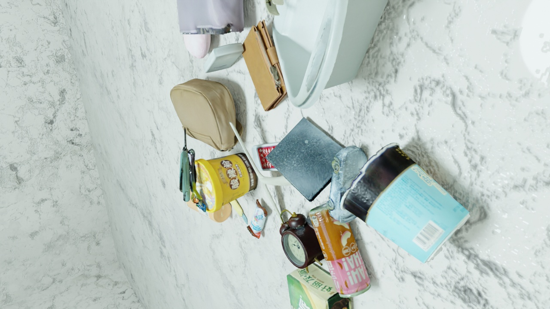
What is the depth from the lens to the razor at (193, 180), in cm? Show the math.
Opposite edges: (189, 149), (203, 211)
Actual size across the view ≈ 13.5 cm
Size in pixels = √((203 − 189)² + (211 − 149)²) = 64 px
Focal length ≈ 390 px
Depth = focal length × actual size ÷ size in pixels = 390 × 13.5 ÷ 64 = 82.3 cm
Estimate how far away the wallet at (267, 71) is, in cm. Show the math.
Opposite edges: (250, 29), (278, 103)
Actual size across the view ≈ 14.0 cm
Size in pixels = √((278 − 250)² + (103 − 29)²) = 79 px
Depth = focal length × actual size ÷ size in pixels = 390 × 14.0 ÷ 79 = 69.1 cm
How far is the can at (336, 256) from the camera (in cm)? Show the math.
Opposite edges: (323, 204), (357, 295)
Actual size across the view ≈ 15.8 cm
Size in pixels = √((357 − 323)² + (295 − 204)²) = 97 px
Depth = focal length × actual size ÷ size in pixels = 390 × 15.8 ÷ 97 = 63.5 cm
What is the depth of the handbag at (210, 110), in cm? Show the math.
Opposite edges: (194, 78), (221, 151)
Actual size across the view ≈ 17.2 cm
Size in pixels = √((221 − 194)² + (151 − 78)²) = 78 px
Depth = focal length × actual size ÷ size in pixels = 390 × 17.2 ÷ 78 = 86.0 cm
